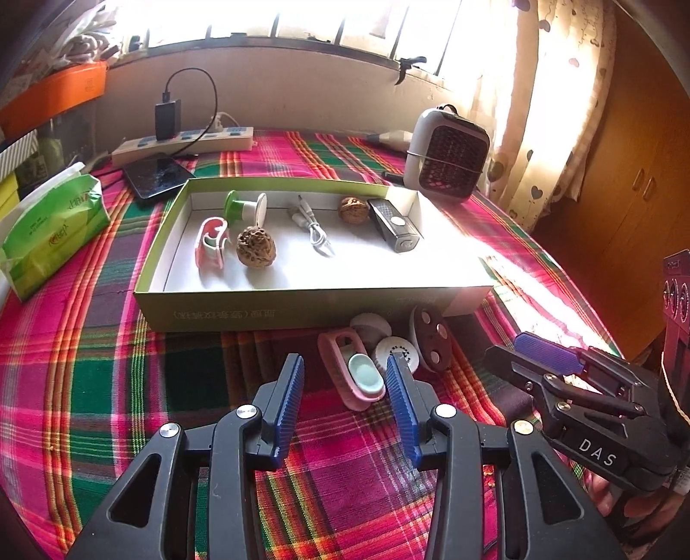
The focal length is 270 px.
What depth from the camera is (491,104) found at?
42.9 cm

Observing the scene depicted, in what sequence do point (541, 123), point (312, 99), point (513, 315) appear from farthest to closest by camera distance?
point (541, 123), point (312, 99), point (513, 315)

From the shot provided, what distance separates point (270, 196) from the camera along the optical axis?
0.237m

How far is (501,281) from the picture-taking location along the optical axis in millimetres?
259

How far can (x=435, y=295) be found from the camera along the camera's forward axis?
0.559 feet

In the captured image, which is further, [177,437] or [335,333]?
[335,333]

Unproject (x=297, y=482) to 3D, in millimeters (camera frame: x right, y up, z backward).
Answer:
(-23, -91, -103)

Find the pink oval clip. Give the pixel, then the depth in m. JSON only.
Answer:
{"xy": [352, 373], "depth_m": 0.128}

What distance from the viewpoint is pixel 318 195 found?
0.823 feet

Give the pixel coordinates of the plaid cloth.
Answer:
[108,388]

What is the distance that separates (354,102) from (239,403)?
0.628 metres

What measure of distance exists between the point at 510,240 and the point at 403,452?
0.360m

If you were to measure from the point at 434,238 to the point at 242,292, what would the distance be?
7.78 inches

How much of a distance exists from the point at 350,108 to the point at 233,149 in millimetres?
318

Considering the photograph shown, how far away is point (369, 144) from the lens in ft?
1.696

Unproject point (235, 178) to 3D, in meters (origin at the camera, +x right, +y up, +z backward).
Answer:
(-0.100, 0.106, -0.214)

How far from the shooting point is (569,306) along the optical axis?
268 mm

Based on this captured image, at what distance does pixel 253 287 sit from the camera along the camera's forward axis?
0.177 metres

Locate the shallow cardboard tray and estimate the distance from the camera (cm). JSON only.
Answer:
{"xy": [302, 297], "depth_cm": 14.0}

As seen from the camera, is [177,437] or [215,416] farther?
[215,416]
